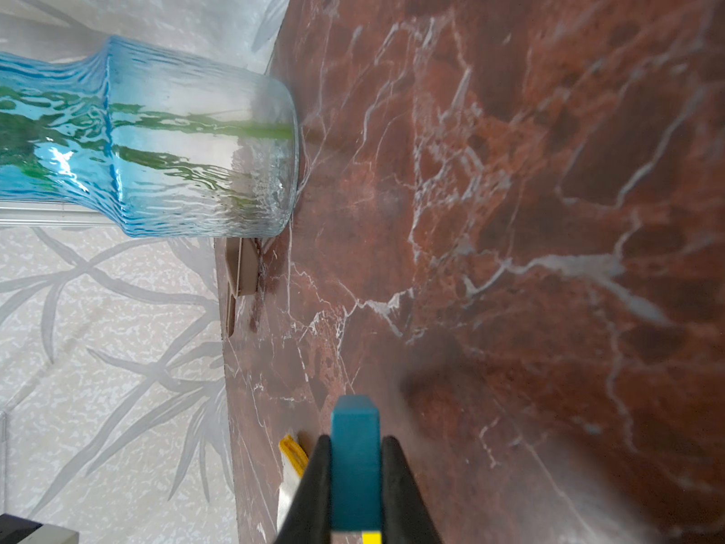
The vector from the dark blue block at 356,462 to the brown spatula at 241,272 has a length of 278 mm.
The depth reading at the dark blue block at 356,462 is 88 mm.
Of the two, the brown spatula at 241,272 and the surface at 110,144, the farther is the brown spatula at 241,272.
